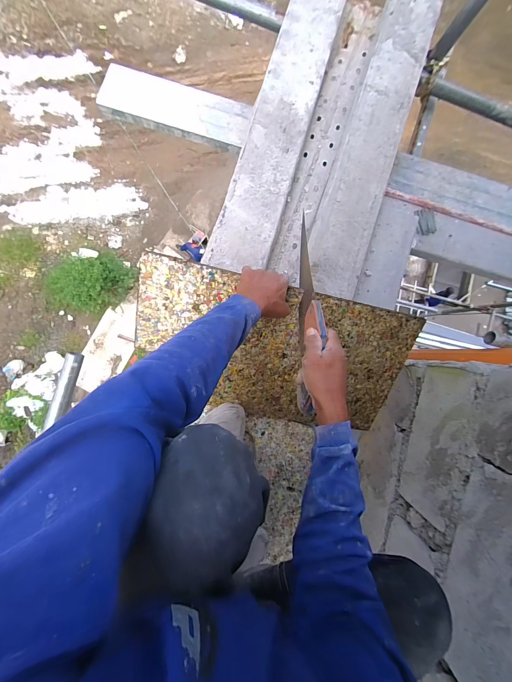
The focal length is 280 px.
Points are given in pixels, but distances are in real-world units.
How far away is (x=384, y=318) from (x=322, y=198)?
0.412 metres

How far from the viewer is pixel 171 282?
1.724ft

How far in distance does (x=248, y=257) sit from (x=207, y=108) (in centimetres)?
58.8

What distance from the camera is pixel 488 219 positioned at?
94.2 centimetres

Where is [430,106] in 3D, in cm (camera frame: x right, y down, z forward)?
(61.1, -82.0, 96.6)

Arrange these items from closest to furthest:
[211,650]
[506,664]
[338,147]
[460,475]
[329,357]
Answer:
[211,650] → [329,357] → [506,664] → [460,475] → [338,147]

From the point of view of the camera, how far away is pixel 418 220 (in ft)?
2.884

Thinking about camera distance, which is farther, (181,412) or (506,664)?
(506,664)

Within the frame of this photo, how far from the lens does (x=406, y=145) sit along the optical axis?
101.1cm

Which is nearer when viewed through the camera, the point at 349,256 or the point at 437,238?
the point at 349,256

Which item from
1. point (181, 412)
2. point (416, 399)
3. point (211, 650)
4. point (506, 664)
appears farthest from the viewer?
point (416, 399)

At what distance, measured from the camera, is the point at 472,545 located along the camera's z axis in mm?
571

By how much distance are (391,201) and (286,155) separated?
38.6 centimetres

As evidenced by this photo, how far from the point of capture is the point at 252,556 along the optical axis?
643 mm

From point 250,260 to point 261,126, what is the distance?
0.360 metres

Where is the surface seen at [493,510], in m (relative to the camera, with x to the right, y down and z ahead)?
(0.474, 0.340, 0.553)

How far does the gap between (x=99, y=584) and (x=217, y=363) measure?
0.233 m

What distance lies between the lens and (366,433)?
3.632ft

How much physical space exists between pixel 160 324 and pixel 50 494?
41.5 centimetres

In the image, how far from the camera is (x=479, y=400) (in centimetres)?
66.4

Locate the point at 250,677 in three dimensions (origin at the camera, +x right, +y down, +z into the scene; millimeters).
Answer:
(-4, 250, 205)

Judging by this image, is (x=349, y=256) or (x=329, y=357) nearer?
(x=329, y=357)

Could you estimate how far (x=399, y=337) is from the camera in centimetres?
61.1
